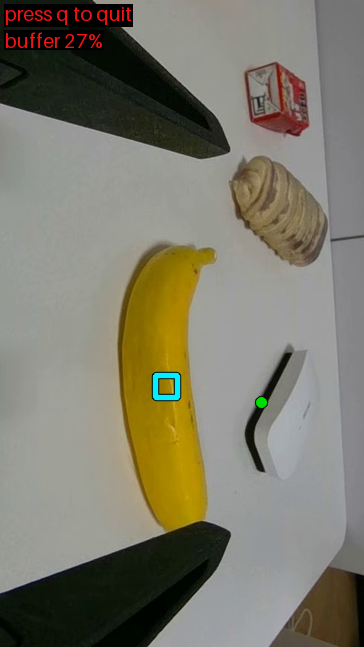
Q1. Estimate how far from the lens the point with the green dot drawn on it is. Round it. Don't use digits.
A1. forty-five centimetres

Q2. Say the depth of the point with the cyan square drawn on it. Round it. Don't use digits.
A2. twenty-eight centimetres

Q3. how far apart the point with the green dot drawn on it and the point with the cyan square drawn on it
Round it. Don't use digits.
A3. twenty centimetres

